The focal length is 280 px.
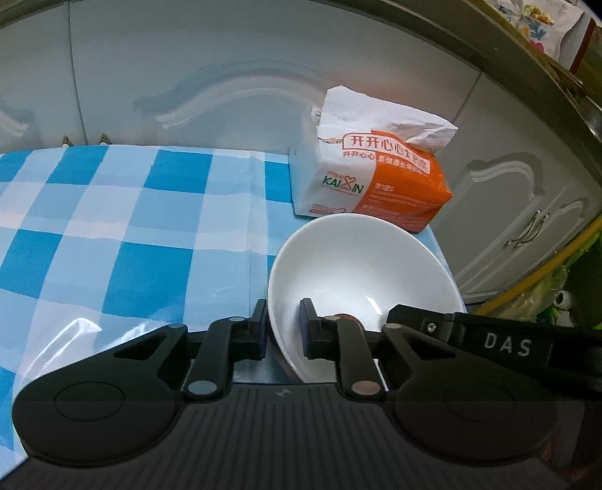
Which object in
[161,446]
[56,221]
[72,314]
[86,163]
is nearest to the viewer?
[161,446]

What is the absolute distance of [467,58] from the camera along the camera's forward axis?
0.164 metres

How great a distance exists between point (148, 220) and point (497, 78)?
0.337 m

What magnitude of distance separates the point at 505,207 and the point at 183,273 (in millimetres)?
451

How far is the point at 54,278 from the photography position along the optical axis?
13.6 cm

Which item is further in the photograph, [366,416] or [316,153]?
[316,153]

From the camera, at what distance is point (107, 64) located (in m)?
0.159

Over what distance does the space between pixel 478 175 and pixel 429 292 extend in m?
0.216

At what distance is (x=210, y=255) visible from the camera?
0.179m

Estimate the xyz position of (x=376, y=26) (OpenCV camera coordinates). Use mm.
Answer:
(65, -156, 152)

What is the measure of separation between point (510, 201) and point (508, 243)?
0.511 ft

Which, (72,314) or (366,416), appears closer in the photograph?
(366,416)

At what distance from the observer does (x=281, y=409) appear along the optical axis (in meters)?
0.051

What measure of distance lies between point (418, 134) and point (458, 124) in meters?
0.084

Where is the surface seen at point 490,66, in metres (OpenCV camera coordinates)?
(0.186, -0.158, 0.164)

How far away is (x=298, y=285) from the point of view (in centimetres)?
16.3

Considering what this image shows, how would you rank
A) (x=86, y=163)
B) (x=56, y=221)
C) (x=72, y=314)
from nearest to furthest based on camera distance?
(x=72, y=314)
(x=56, y=221)
(x=86, y=163)

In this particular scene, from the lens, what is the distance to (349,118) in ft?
0.628

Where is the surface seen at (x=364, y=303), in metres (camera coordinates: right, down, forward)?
(0.053, 0.046, 0.182)

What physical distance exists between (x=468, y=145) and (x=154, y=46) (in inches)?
12.47

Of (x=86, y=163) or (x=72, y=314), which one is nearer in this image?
(x=72, y=314)

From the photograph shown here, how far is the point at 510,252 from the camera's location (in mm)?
461

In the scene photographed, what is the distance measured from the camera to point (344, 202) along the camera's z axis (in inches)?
7.88
